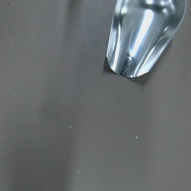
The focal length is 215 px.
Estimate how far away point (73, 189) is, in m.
0.333
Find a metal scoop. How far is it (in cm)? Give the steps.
Position in the image: (144, 35)
Opposite edges: (110, 30), (170, 41)
Apparent span = √((170 − 110)² + (41 − 30)²) = 61 px
Actual span ≈ 9.2 cm
Depth = focal length × actual span / apparent span = 215 × 9.2 / 61 = 32.4 cm
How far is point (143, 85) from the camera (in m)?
0.342
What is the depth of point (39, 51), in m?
0.355
